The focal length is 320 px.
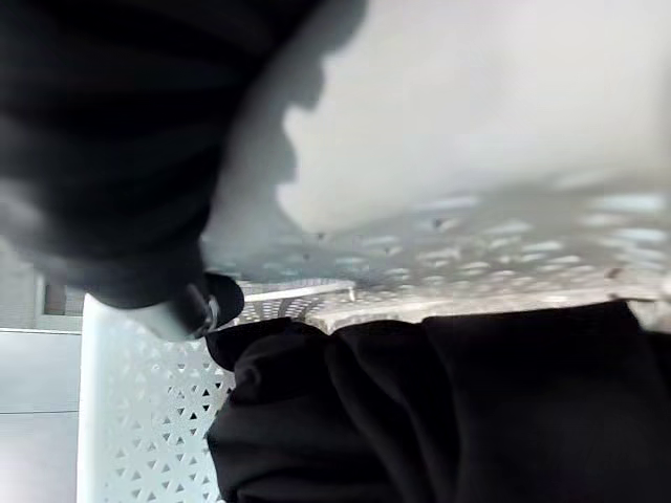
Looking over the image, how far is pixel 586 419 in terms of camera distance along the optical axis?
9.0cm

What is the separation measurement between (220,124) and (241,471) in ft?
0.448

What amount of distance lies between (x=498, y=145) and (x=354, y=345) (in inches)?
3.95

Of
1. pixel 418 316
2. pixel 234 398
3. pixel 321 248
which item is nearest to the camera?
pixel 321 248

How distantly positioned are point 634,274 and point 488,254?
1.70 inches

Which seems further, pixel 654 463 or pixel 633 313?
pixel 633 313

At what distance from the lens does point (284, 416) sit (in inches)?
5.22

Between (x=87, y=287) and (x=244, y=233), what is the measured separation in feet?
0.120

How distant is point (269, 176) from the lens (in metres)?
0.062

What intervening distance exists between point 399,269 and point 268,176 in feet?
0.183

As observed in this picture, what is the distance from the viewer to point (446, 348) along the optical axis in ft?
0.390

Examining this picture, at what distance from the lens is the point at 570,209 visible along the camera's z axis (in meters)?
0.062

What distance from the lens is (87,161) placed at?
4.4 centimetres

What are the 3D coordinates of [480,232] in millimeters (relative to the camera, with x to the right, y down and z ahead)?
(36, -7, 74)

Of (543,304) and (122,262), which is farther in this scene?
(543,304)

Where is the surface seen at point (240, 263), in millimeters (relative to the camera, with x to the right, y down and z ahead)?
(-26, 0, 97)

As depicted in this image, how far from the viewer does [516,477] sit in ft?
0.292

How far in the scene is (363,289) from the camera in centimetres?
13.1

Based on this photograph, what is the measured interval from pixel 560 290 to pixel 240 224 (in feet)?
0.386

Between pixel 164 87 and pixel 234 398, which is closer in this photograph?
pixel 164 87

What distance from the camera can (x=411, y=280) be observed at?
0.114 metres

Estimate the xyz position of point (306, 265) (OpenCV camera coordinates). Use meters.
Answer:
(-0.006, 0.001, 0.098)

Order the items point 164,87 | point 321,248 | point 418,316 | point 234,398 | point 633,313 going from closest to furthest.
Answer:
point 164,87 < point 321,248 < point 633,313 < point 234,398 < point 418,316
